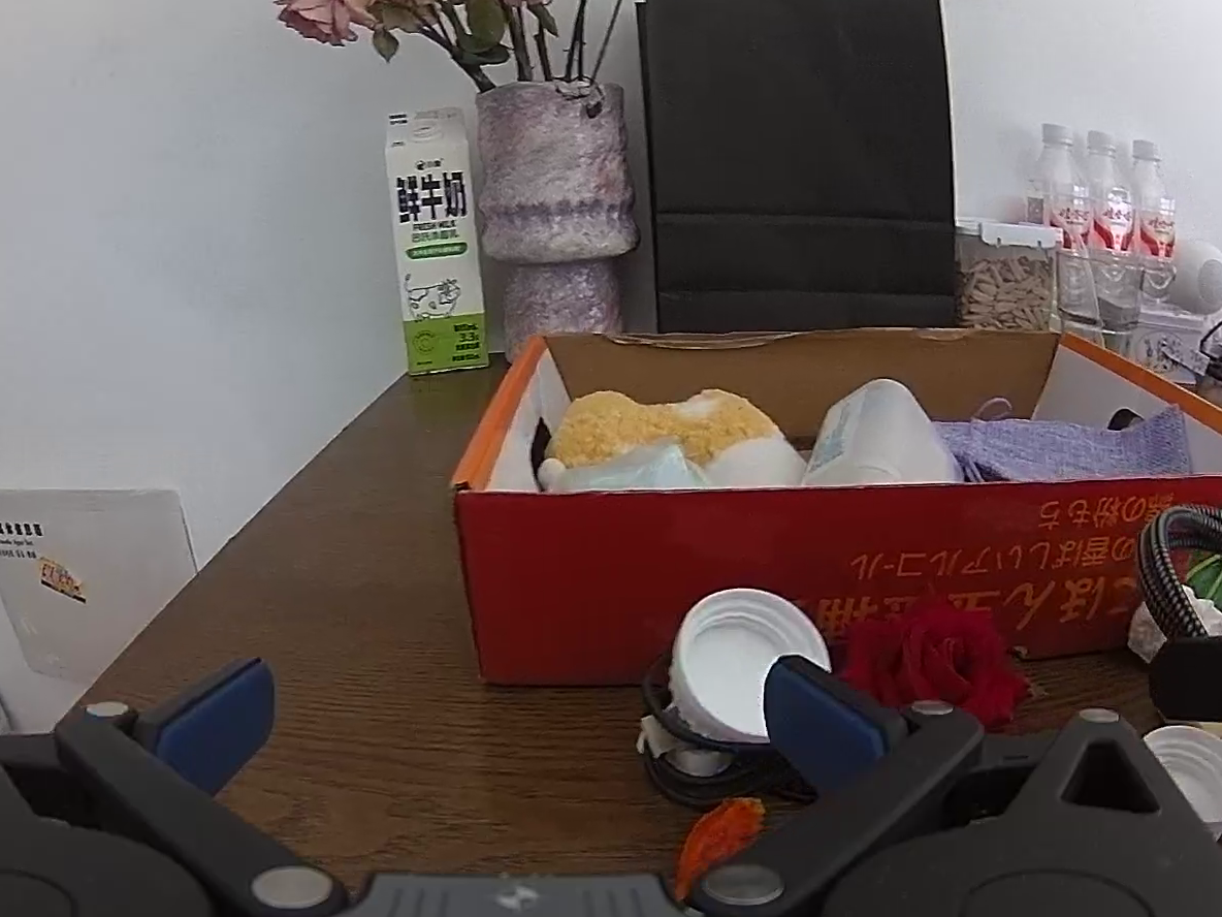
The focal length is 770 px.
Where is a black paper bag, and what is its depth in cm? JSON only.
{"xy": [798, 109], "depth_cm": 54.5}
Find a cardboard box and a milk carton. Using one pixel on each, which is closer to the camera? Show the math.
Cardboard box: pixel (580, 585), depth ≈ 23.0 cm
Milk carton: pixel (431, 175), depth ≈ 62.3 cm
Compare the depths: 23.0 < 62.3
Closer to the camera: cardboard box
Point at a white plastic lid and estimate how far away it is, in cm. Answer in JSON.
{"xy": [730, 640], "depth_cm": 18.9}
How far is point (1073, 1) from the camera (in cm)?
52.4
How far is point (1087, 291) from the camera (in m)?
0.524
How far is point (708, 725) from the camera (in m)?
0.175
